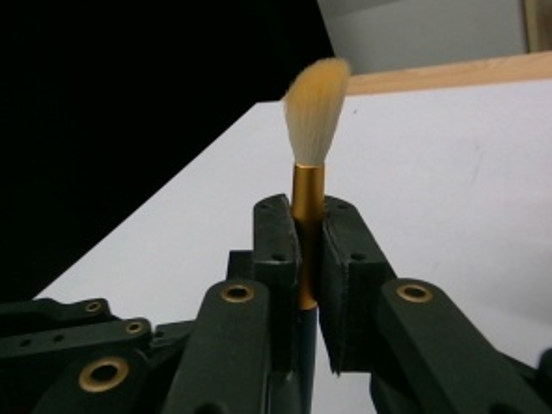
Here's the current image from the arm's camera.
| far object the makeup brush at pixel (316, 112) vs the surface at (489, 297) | The surface at (489, 297) |
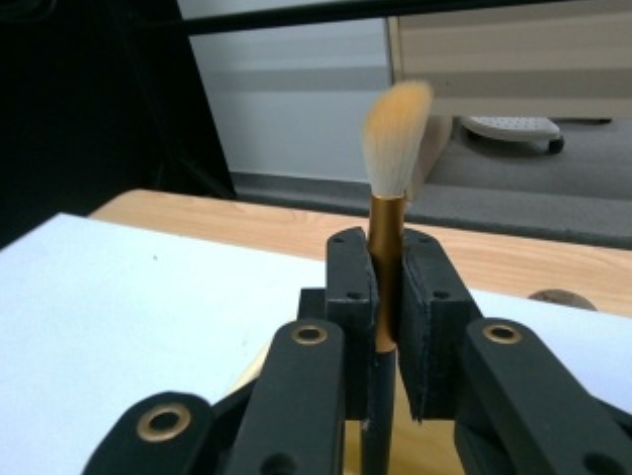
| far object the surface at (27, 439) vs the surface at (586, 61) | The surface at (586, 61) |
